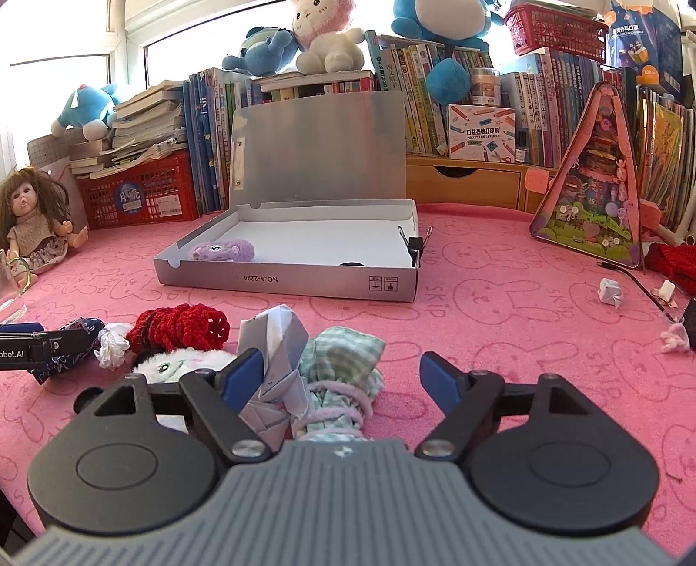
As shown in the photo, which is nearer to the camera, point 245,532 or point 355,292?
point 245,532

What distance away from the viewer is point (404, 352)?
24.0 cm

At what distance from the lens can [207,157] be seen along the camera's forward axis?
0.567 meters

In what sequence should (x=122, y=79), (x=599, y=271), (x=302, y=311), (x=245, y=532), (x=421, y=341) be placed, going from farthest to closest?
(x=122, y=79) → (x=599, y=271) → (x=302, y=311) → (x=421, y=341) → (x=245, y=532)

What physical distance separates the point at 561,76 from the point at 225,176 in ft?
2.212

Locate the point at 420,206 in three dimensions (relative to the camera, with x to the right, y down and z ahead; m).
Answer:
(0.130, -0.123, 0.535)

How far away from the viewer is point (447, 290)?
314 millimetres

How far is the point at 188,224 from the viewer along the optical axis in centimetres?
57.8

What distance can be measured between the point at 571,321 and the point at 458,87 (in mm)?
409

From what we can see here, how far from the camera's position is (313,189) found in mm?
542

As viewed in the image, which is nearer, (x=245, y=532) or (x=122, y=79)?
(x=245, y=532)

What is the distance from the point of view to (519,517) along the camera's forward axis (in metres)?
0.035

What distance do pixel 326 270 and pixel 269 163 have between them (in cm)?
33.6

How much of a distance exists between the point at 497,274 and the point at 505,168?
0.255m

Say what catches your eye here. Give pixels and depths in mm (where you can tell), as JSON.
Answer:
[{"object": "purple plush", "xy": [224, 251], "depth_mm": 341}, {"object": "black binder clip", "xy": [416, 248], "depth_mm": 319}, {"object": "white fluffy toy", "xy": [183, 364]}, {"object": "open silver box", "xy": [287, 279], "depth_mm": 309}, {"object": "pink triangular toy case", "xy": [596, 196], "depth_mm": 337}]

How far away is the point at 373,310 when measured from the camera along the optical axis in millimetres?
292

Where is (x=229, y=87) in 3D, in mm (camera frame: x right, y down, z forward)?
(-221, -364, 514)

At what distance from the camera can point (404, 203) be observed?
47.6 centimetres
